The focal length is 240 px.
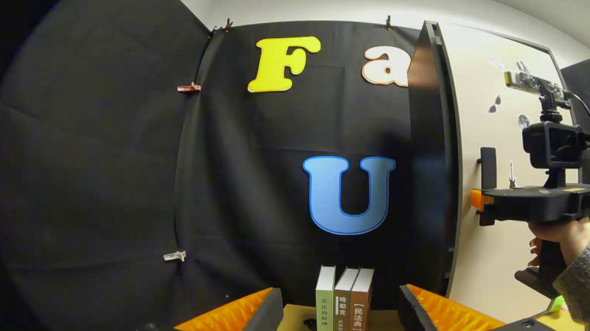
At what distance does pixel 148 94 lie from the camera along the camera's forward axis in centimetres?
68.3

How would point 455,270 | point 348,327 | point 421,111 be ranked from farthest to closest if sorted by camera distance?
1. point 421,111
2. point 348,327
3. point 455,270

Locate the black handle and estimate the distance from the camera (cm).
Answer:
[488, 169], 31.8 cm

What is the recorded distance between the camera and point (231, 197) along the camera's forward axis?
861 millimetres

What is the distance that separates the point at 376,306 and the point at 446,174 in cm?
74.4

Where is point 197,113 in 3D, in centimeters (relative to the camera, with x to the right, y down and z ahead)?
(-39.9, -23.7, 89.3)

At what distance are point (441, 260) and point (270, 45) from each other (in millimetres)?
1103

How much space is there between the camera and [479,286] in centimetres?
31.9

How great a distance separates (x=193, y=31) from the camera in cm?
86.4

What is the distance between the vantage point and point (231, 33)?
3.283 ft

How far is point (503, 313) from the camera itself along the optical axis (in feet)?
0.939

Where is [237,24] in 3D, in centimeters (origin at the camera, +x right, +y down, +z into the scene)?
(-34.5, -84.5, 104.6)

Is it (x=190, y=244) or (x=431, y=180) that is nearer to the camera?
(x=431, y=180)

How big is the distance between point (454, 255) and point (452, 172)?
0.594ft

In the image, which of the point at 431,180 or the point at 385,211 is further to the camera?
the point at 385,211

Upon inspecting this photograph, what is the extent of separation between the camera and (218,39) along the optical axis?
99.1 centimetres

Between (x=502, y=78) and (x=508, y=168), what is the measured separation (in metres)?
0.239

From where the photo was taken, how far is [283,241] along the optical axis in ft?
2.737
